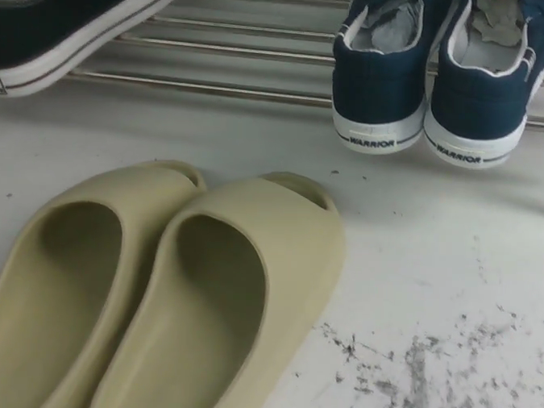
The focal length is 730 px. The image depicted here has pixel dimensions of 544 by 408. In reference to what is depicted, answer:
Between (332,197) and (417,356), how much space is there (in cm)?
16.2

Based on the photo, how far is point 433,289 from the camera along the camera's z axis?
51.2 cm

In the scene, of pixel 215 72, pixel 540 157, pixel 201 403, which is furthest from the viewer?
pixel 215 72

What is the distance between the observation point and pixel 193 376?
1.528 feet

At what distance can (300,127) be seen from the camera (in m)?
0.66

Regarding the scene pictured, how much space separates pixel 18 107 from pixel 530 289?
1.672ft

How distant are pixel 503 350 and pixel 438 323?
47 mm

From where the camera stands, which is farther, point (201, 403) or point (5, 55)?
point (5, 55)

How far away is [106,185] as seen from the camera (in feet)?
1.67

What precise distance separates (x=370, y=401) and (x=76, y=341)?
18.9 cm

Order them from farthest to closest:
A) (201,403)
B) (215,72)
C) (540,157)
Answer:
(215,72)
(540,157)
(201,403)

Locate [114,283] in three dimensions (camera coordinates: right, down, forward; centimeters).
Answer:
(-9.7, 4.9, 47.3)

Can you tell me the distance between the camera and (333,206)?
54.7 centimetres

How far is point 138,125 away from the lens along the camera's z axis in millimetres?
693

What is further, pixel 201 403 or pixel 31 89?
pixel 31 89

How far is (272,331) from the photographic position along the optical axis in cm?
46.5

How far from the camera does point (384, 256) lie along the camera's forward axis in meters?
0.54

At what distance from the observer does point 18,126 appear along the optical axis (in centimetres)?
71.5

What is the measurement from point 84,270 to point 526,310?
0.30 m

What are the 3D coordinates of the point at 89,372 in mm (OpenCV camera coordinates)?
(-109, 103, 467)

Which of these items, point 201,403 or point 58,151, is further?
point 58,151

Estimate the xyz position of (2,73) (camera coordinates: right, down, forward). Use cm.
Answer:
(-20.8, -10.2, 59.8)

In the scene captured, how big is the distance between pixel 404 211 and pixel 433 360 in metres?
0.14
